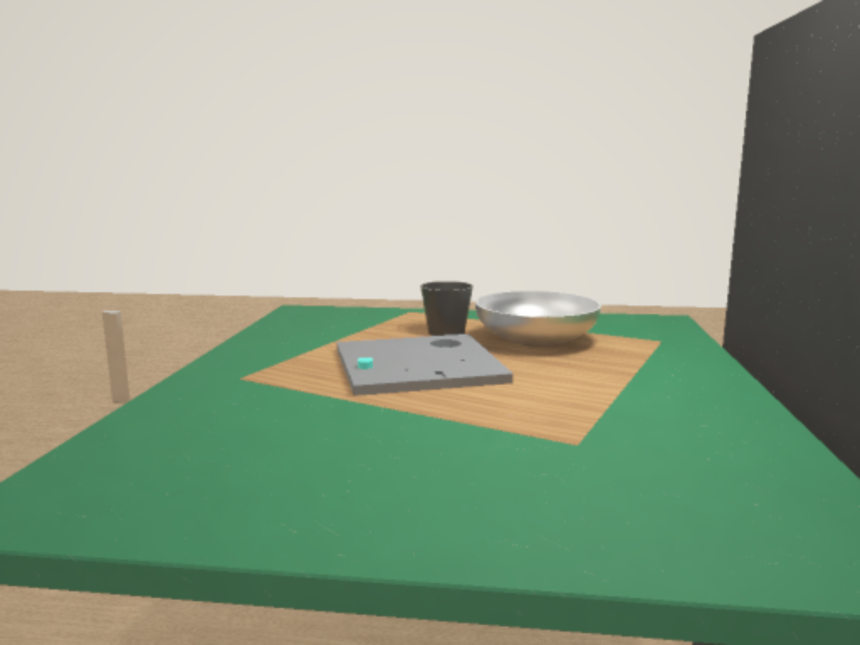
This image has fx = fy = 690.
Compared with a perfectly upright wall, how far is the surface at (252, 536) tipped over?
90 deg
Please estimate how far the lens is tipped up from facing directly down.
76 deg
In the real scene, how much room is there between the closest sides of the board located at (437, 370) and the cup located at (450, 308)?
3.5 cm
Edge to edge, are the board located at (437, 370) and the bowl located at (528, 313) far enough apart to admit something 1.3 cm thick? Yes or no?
yes
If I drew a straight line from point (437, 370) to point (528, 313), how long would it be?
31.2 cm
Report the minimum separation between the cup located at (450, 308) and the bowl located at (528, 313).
1.3 cm
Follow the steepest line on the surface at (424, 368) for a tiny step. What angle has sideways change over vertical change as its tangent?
90 deg
